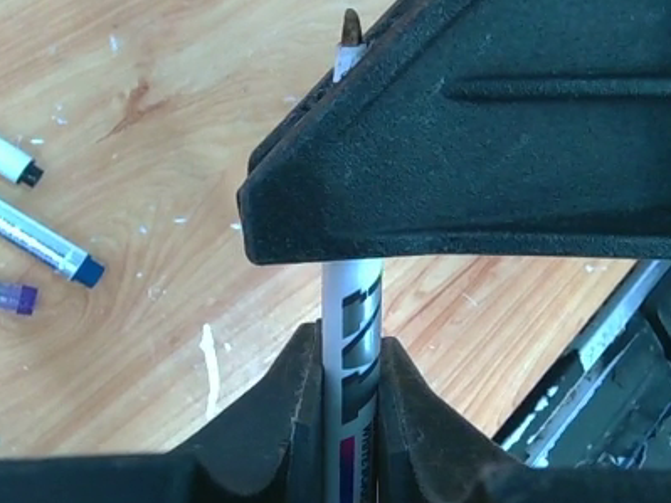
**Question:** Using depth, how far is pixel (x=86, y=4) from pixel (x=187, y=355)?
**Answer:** 13.2 cm

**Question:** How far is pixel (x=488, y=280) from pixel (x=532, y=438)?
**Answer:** 7.9 cm

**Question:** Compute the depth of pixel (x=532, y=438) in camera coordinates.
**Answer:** 30.8 cm

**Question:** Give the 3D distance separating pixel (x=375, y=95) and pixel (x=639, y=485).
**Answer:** 6.5 cm

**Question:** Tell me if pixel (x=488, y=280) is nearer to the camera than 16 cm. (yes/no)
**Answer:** No

